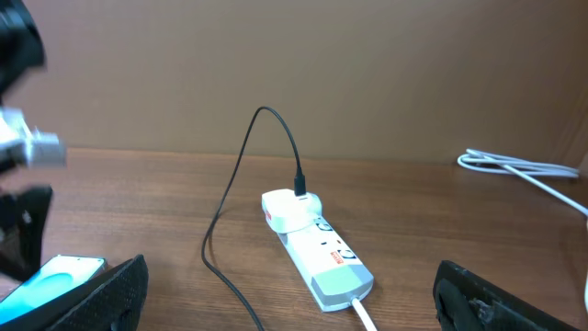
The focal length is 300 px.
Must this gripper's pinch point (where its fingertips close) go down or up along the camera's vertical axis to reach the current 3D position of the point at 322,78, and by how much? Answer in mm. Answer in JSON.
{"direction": "up", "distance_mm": 198}

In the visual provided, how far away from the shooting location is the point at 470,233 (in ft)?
1.344

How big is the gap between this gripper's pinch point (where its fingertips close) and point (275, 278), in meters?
0.255

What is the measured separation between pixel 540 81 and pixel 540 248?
0.336 m

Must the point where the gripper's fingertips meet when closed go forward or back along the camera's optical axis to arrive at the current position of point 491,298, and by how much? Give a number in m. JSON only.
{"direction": "back", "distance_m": 0.026}

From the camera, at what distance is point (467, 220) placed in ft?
1.442

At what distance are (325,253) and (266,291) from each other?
0.246ft

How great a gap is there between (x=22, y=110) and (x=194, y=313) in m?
0.656

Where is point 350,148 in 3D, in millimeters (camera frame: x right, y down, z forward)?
(125, -33, 629)

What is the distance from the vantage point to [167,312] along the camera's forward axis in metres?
0.289

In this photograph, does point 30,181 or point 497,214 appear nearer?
point 497,214

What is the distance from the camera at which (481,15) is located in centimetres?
50.5

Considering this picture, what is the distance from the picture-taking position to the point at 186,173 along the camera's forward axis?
559mm

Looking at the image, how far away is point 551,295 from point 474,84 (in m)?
0.382

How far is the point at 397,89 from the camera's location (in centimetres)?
56.9

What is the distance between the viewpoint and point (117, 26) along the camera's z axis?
55.1 cm

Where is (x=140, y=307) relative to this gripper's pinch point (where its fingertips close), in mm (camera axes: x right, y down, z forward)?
(-47, 10, -3)

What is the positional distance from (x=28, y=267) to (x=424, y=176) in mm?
576

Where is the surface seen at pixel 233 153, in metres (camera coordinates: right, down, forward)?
(-0.125, -0.025, 0.650)

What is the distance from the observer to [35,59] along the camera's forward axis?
8.97 inches

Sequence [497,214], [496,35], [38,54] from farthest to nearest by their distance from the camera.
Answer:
[496,35] > [497,214] > [38,54]

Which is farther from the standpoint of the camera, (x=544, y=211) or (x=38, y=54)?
(x=544, y=211)

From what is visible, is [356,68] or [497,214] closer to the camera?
[497,214]

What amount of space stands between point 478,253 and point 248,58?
483 millimetres

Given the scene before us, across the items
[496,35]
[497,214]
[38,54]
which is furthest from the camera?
[496,35]

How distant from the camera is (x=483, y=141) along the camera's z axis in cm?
60.2

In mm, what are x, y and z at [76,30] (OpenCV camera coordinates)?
(-407, -253, 559)
